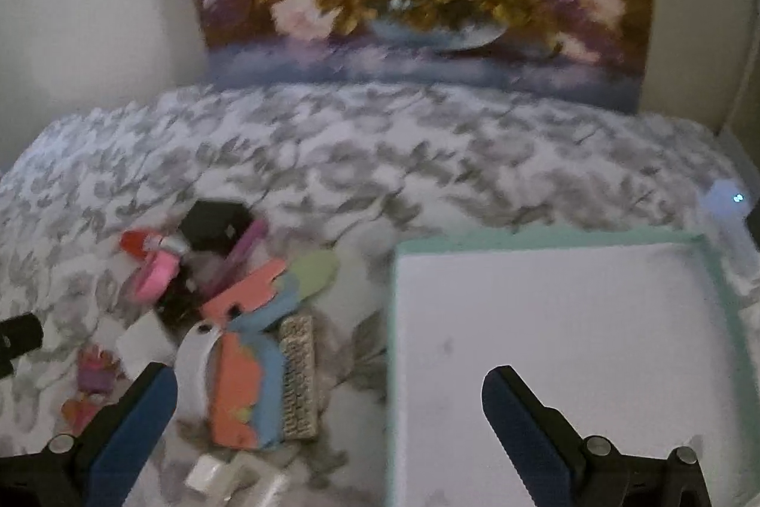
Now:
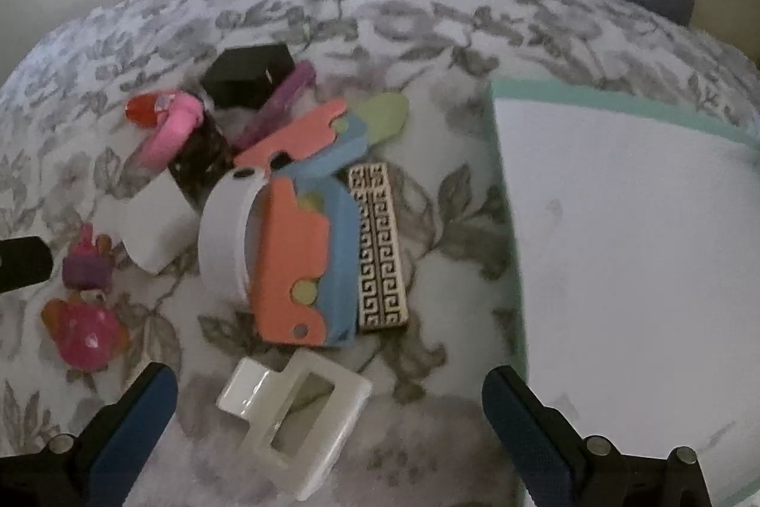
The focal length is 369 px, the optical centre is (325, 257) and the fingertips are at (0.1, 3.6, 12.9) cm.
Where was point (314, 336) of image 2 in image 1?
[249, 443]
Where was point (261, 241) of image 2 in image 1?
[216, 375]
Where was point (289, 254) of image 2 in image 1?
[234, 388]
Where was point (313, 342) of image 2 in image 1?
[248, 447]
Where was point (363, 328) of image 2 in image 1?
[286, 438]
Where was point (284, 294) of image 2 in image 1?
[230, 415]
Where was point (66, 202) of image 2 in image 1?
[72, 312]
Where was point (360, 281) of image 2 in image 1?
[282, 407]
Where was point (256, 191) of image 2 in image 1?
[213, 342]
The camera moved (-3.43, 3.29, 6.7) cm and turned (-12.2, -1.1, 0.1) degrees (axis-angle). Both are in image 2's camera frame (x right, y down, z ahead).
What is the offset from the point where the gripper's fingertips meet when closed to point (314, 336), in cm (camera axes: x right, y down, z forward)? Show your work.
In image 1: (249, 443)
Lens distortion: too large to triangulate
Estimated depth ≈ 13.4 cm
Right of the camera = (x − centre x) × depth ÷ focal length = (314 − 325) × 13.4 ÷ 369 = -0.4 cm
Down from the camera = (y − centre y) × depth ÷ focal length = (336 − 257) × 13.4 ÷ 369 = 2.9 cm
From the fingertips = (right, down, depth) − fingertips = (-0.4, 2.9, 13.4) − (0.1, 3.6, 12.9) = (-0.5, -0.7, 0.5) cm
Would the fingertips close on that exact spot? maybe
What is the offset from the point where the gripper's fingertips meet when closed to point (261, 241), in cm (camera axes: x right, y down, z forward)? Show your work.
In image 1: (216, 375)
Lens distortion: too large to triangulate
Estimated depth ≈ 14.9 cm
Right of the camera = (x − centre x) × depth ÷ focal length = (261 − 325) × 14.9 ÷ 369 = -2.6 cm
Down from the camera = (y − centre y) × depth ÷ focal length = (241 − 257) × 14.9 ÷ 369 = -0.6 cm
From the fingertips = (right, down, depth) − fingertips = (-2.6, -0.6, 14.9) − (0.1, 3.6, 12.9) = (-2.7, -4.2, 2.0) cm
Would the fingertips close on that exact spot? no
